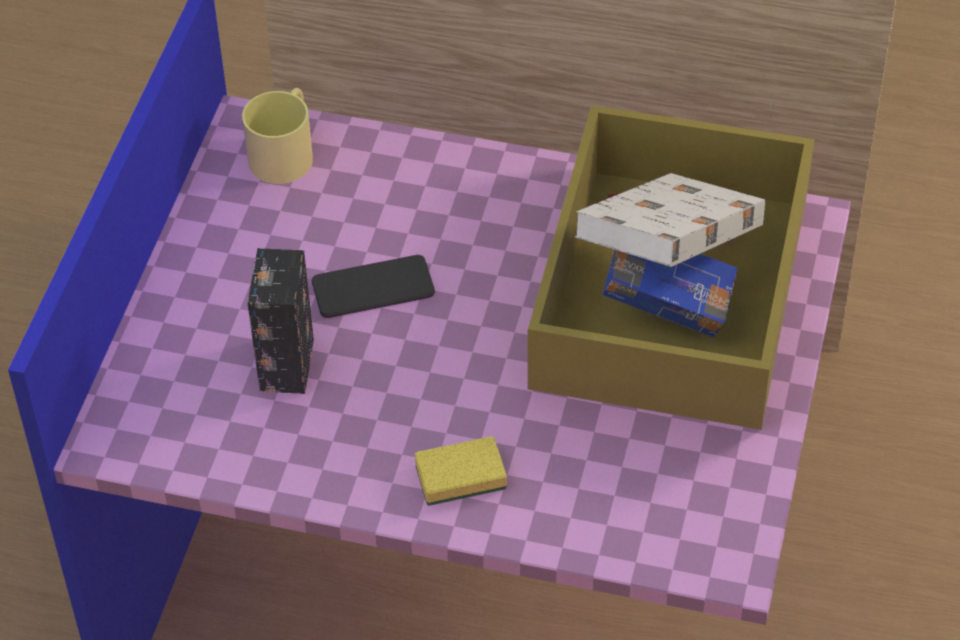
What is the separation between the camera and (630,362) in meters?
2.874

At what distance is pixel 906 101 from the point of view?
13.614 feet

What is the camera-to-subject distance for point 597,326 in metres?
3.025

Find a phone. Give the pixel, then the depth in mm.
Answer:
[372,286], 3067 mm

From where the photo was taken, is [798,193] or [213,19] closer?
[798,193]

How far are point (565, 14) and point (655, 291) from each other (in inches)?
23.66

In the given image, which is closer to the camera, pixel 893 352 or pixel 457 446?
pixel 457 446

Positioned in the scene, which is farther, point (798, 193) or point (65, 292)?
point (798, 193)

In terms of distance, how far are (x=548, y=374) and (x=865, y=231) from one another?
1.188 metres

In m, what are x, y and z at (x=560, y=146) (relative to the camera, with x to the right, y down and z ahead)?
(0.124, -0.267, 3.580)

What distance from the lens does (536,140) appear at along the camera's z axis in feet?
11.754

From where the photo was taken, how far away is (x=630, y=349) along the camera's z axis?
2855 mm

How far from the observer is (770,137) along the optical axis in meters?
3.077

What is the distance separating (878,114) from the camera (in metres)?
4.129

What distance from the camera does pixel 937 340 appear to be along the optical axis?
379.4 centimetres

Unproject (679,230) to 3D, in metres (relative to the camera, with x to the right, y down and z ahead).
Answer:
(0.245, -0.110, 2.864)

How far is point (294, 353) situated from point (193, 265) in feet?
0.918

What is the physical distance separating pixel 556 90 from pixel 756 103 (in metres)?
0.302

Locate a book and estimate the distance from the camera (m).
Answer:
(670, 219), 2.900 m
